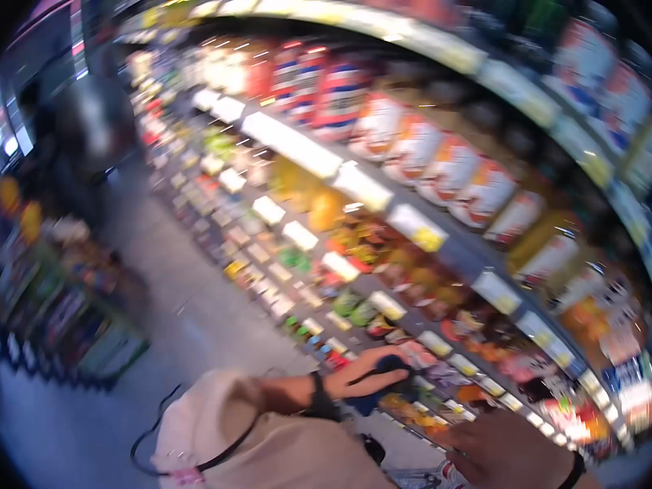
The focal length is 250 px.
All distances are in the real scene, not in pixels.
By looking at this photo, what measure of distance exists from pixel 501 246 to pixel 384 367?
28.8cm

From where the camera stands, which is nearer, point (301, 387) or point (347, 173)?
point (301, 387)

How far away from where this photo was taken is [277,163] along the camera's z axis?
1.944 feet

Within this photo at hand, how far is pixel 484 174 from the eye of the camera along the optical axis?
0.298m

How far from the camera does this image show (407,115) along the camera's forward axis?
316 mm

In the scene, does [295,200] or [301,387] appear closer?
[301,387]

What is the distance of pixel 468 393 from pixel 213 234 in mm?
1514

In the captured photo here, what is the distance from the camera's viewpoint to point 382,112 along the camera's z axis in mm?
337

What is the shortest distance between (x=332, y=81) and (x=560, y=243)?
42.2 cm

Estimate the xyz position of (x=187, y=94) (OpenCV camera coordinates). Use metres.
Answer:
(-0.397, -0.430, 0.536)

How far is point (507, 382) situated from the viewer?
445 mm

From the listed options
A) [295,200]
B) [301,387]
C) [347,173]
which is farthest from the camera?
[295,200]

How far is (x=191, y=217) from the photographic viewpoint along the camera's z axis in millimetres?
1489

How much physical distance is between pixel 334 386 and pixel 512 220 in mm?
390

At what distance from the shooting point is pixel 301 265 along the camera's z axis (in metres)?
0.824

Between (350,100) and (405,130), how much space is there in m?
0.101

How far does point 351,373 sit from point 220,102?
64.8 centimetres

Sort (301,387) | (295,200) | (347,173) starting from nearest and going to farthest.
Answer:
(301,387) → (347,173) → (295,200)

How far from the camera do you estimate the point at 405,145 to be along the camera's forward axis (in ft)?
1.143

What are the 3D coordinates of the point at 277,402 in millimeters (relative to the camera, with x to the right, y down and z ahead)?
(-81, 255, 342)

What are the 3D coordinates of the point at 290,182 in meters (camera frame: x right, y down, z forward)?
(-0.090, -0.156, 0.612)

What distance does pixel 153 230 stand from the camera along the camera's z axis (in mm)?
1569
